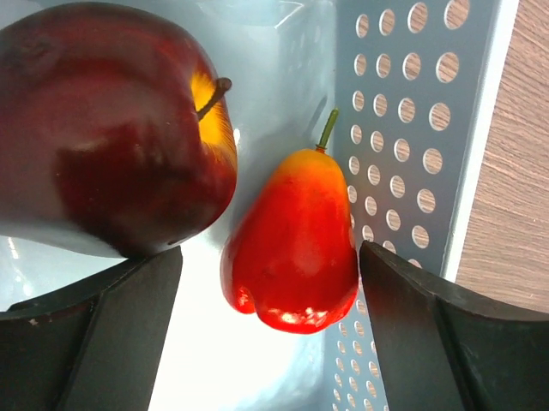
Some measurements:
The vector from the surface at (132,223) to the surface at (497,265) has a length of 28.1 centimeters.
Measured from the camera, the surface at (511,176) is 23.1 centimeters away.
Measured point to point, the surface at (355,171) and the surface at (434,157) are 5.0 centimeters apart.
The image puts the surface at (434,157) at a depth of 11.5 centimeters.
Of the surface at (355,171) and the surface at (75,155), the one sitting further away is the surface at (355,171).
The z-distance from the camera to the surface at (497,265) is 26.5 centimeters.
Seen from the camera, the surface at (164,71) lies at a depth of 8.5 centimeters.
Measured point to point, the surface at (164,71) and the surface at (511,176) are 24.2 centimeters apart.
